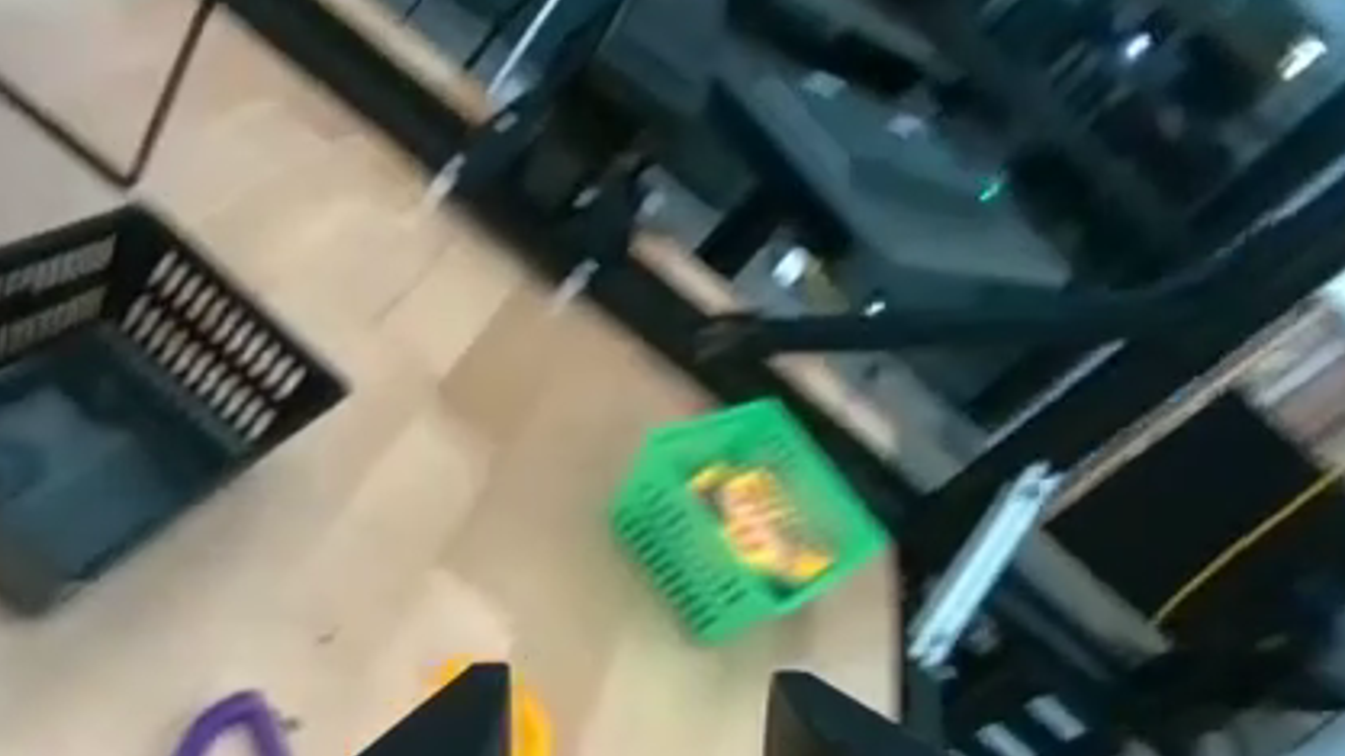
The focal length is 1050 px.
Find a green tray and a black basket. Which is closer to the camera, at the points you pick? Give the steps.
Green tray: pixel (728, 599), depth ≈ 52.8 cm
Black basket: pixel (62, 378), depth ≈ 41.0 cm
Depths: 41.0 < 52.8
Answer: black basket
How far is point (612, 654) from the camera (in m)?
0.508
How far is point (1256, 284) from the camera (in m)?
0.632
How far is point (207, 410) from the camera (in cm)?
44.4
